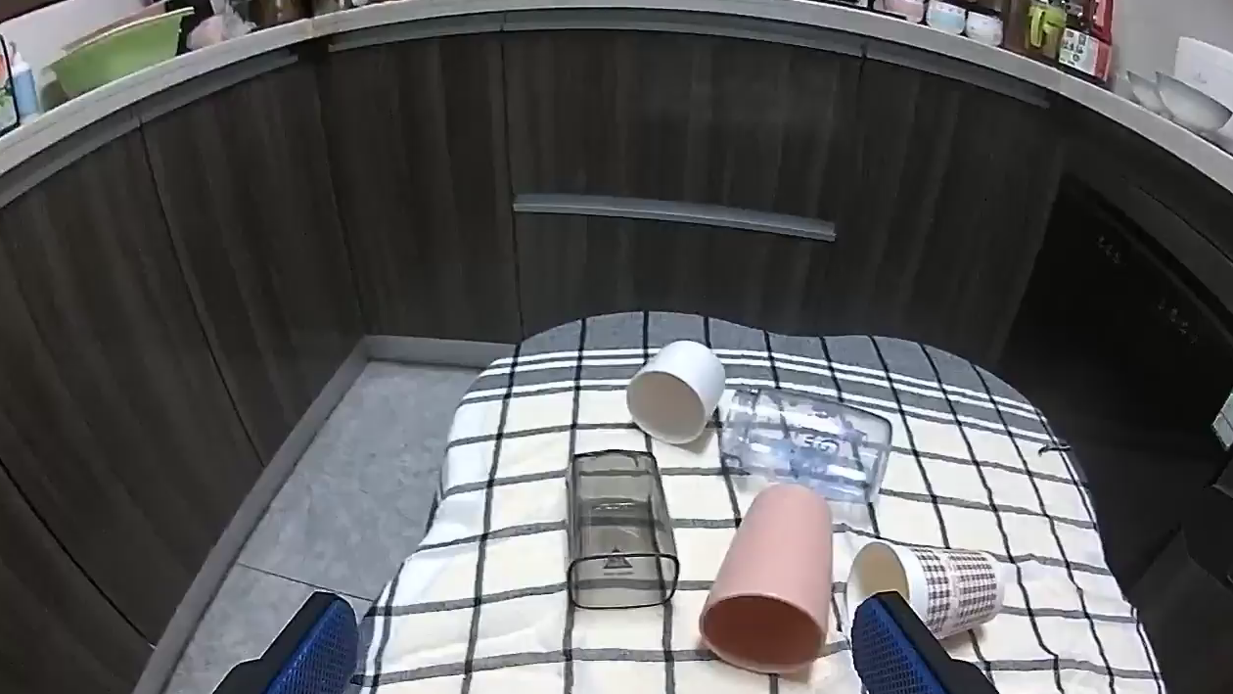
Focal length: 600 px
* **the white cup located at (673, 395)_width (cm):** 8.2
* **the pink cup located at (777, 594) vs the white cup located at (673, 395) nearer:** pink cup
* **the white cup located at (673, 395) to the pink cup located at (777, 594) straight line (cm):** 19.7
